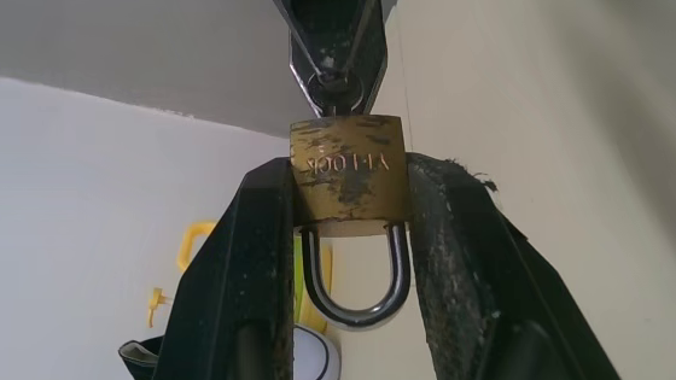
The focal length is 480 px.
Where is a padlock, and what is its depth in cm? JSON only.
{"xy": [349, 158], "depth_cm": 9.2}
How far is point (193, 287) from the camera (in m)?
0.064
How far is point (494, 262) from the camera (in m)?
0.063
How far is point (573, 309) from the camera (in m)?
0.061
